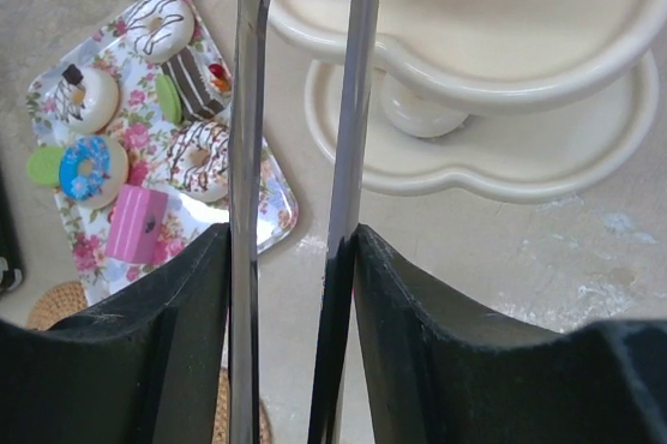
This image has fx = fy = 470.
<question>Which side of the blue donut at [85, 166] would you tap to send it toward the middle of the picture, left or right? Format: JSON</question>
<answer>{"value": "left"}</answer>
<question>Sliding the camera sideways to get the blue donut out of the shot quickest, which way should it move, left or right? Format: JSON</question>
<answer>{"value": "right"}</answer>
